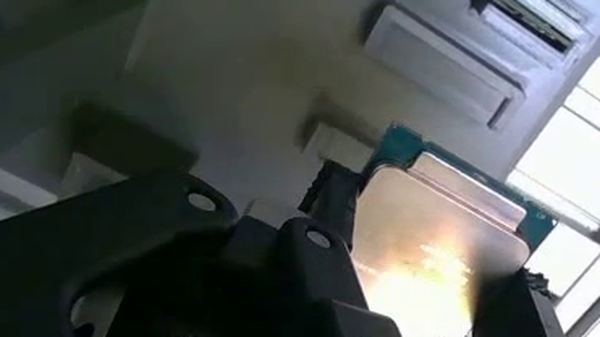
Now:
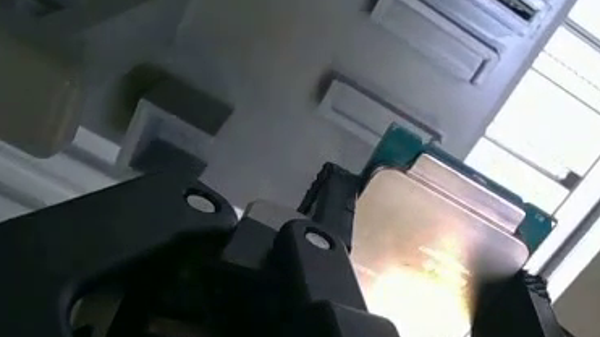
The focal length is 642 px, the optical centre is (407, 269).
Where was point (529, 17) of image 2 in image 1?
[564, 48]
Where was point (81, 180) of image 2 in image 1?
hidden
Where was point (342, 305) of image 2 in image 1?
on the gripper
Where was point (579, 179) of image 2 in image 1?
out of view
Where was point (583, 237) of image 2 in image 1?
out of view
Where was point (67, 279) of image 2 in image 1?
on the gripper
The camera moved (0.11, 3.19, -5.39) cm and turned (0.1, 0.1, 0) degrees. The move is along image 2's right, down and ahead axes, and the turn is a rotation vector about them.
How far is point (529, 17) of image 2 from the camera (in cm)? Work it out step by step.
In image 1: (564, 48)
Lens distortion: small
Without the rotation = (564, 48) rotated by (-0.1, -0.1, 0) degrees = (563, 49)
Disparity in x = 563 - 529 = 34 px
Pixels from centre = 563 - 407 = 156 px
Depth = (focal length · move right - pixels from centre · move ahead) / disparity = (642 · 0.11 - 156 · (-5.39)) / 34 = (70.62 - (-840.84)) / 34 = 911.46 / 34 = 26.8 cm
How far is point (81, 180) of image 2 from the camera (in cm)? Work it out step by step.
In image 1: hidden, so can't triangulate
Depth by eye ≈ 32.7 cm
